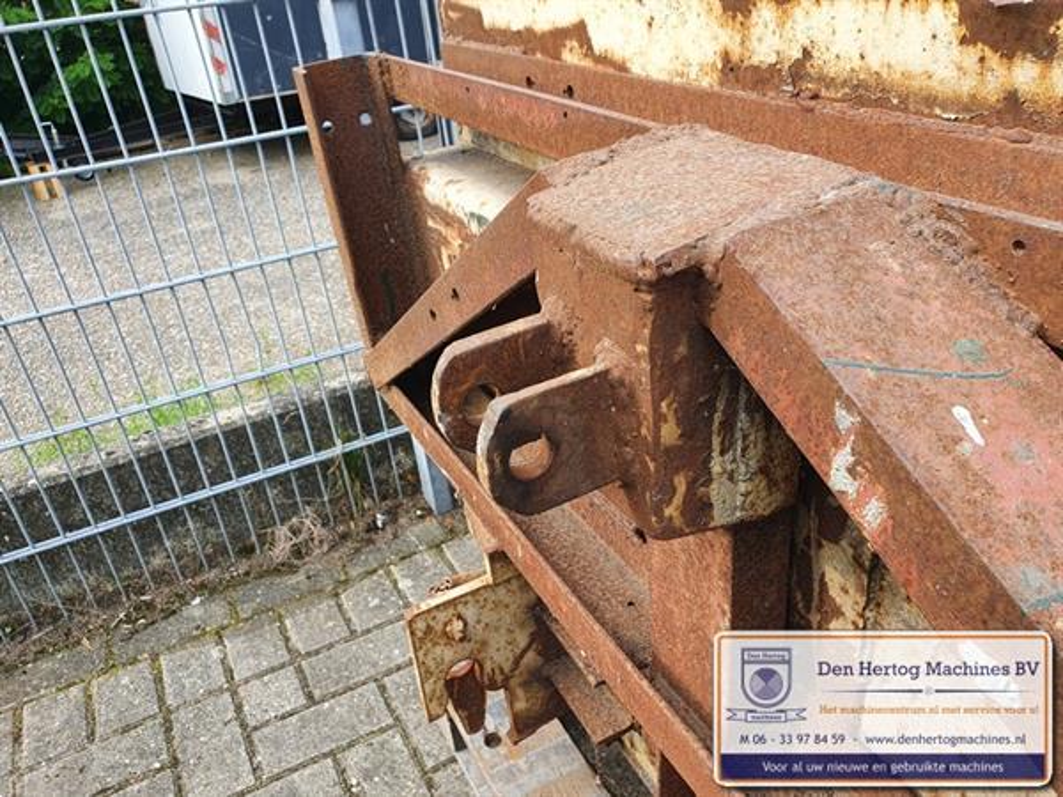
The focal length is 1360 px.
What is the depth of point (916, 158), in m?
0.961
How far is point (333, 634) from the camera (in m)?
2.464
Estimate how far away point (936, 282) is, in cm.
84.1
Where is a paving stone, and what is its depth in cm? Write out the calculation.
Pixel: (321, 728)
Edges: (259, 755), (383, 702)
Size in pixels = √((383 - 259)² + (755 - 702)²) = 135 px
Physical size ≈ 22.1 cm
Depth = focal length × physical size / size in pixels = 1360 × 22.1 / 135 = 222.6 cm
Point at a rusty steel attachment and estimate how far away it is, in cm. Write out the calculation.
Pixel: (482, 650)
Edges: (461, 583), (516, 741)
Size in pixels = √((516 - 461)² + (741 - 583)²) = 167 px
Physical size ≈ 18.7 cm
Depth = focal length × physical size / size in pixels = 1360 × 18.7 / 167 = 152.3 cm
